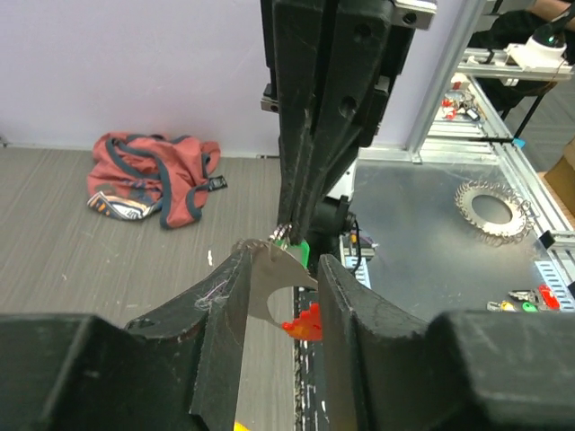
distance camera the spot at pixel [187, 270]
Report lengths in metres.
around 0.622 m

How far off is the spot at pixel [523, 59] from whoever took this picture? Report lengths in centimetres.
around 116.1 cm

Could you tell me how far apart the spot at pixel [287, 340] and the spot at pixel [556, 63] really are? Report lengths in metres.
around 1.260 m

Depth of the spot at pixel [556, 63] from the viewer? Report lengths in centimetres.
around 113.3 cm

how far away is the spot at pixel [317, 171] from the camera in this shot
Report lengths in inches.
around 7.2 in

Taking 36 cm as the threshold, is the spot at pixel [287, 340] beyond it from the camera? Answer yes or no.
yes

